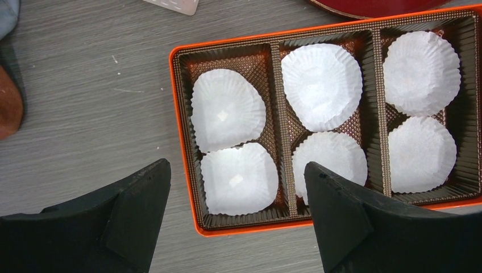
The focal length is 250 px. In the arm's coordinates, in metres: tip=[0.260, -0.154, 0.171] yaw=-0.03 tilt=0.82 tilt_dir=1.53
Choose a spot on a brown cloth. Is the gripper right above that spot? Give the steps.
Brown cloth: pixel (12, 99)
Spot straight below the gripper: (238, 146)
Offset right in the picture ≈ -0.266 m
Offset up in the picture ≈ 0.057 m
Picture right, in the arm's axes = (cos(yaw), sin(yaw)) = (cos(-0.03), sin(-0.03)) = (1.000, -0.030)
Picture up, in the arm's axes = (-sin(yaw), cos(yaw)) = (0.030, 1.000)
Move = offset right × picture right + offset up × picture up = -0.266 × (1.000, -0.030) + 0.057 × (0.030, 1.000) = (-0.264, 0.065) m
Target = tip + move = (0.260, -0.154) + (-0.264, 0.065) = (-0.004, -0.089) m
Distance to move = √((-0.264)² + 0.065²) = 0.272 m
Lined up (within 0.02 m)? 0.272 ≥ 0.02, so no
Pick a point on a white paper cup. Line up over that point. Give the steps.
White paper cup: pixel (228, 119)
Spot straight below the gripper: (238, 146)
Offset right in the picture ≈ -0.013 m
Offset up in the picture ≈ 0.033 m
Picture right, in the arm's axes = (cos(yaw), sin(yaw)) = (cos(-0.03), sin(-0.03)) = (1.000, -0.030)
Picture up, in the arm's axes = (-sin(yaw), cos(yaw)) = (0.030, 1.000)
Move = offset right × picture right + offset up × picture up = -0.013 × (1.000, -0.030) + 0.033 × (0.030, 1.000) = (-0.012, 0.033) m
Target = tip + move = (0.260, -0.154) + (-0.012, 0.033) = (0.248, -0.121) m
Distance to move = √((-0.012)² + 0.033²) = 0.035 m
Already lined up (within 0.02 m)? 0.035 ≥ 0.02, so no
